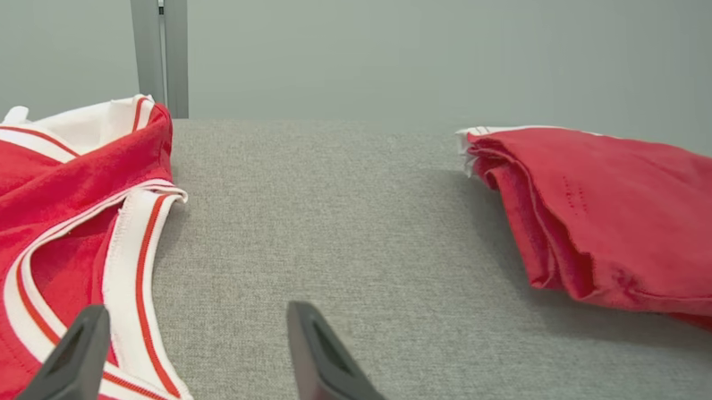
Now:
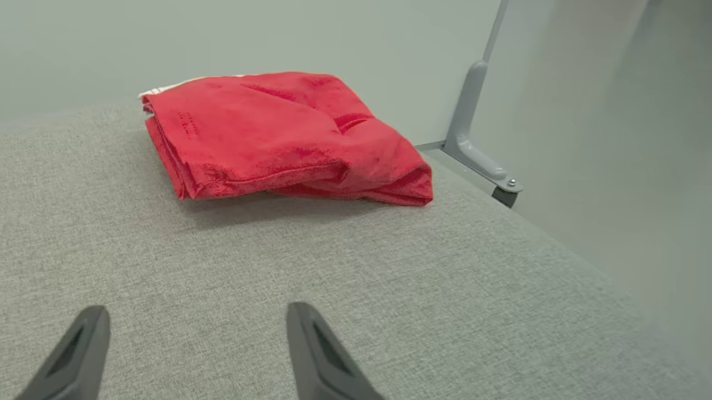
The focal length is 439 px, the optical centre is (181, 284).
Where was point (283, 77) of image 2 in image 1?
[667, 150]
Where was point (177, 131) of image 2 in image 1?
[559, 200]
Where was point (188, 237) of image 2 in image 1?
[539, 342]
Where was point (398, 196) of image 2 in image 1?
out of view
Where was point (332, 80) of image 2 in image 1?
out of view
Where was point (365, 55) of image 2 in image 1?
[659, 115]
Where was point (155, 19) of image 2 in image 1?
[420, 30]
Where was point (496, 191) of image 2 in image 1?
out of view
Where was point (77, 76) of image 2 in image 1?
[312, 78]
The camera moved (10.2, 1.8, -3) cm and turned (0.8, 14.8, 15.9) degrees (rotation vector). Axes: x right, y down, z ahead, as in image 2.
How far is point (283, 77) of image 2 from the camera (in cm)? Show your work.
Same point in image 1: (667, 150)
Lens distortion: too large to triangulate
Estimated depth: about 32.4 cm
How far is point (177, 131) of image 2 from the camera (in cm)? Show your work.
Same point in image 1: (559, 200)
Lens distortion: too large to triangulate
Estimated depth: about 25.5 cm
